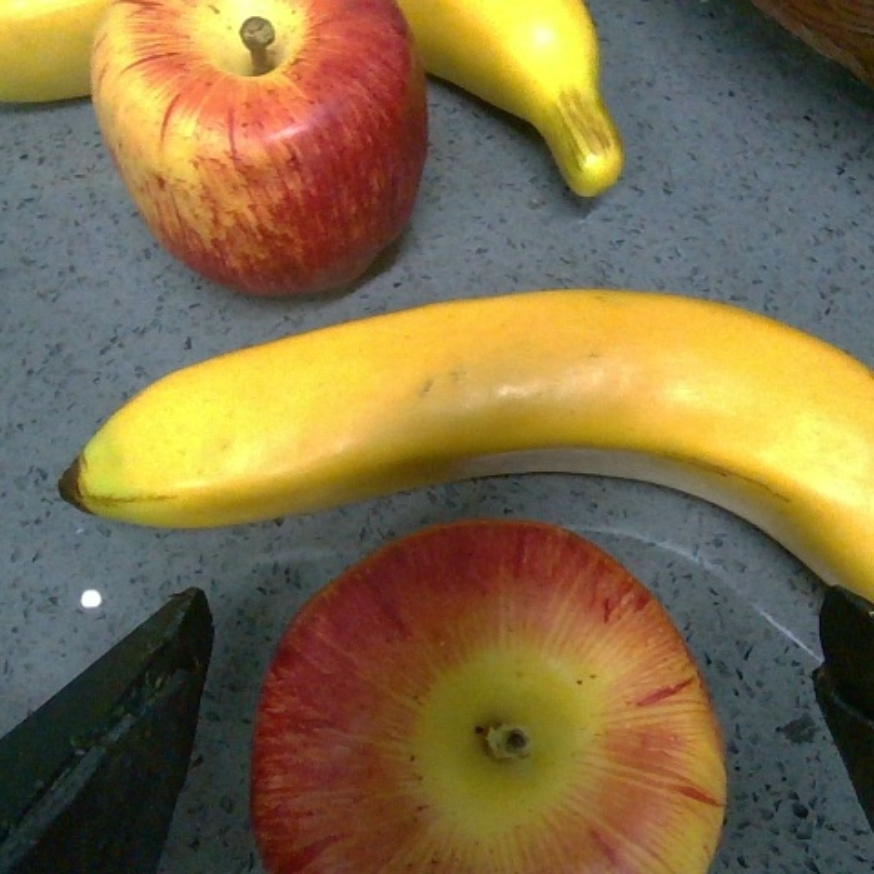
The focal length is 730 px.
**Would you agree or disagree with calling it a mistake to say the banana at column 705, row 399 is right of the gripper from the camera's view?**
disagree

**Which way, left or right, would I slide the gripper in a photo edit to move it toward the banana?**
right

